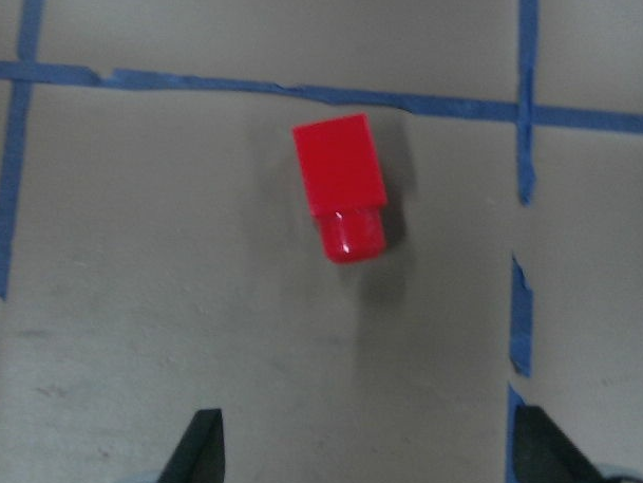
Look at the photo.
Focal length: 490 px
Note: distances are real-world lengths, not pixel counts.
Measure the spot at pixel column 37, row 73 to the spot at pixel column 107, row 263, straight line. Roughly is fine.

10 cm

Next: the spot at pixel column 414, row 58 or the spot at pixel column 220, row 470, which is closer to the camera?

the spot at pixel column 220, row 470

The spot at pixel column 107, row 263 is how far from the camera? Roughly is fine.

23 cm

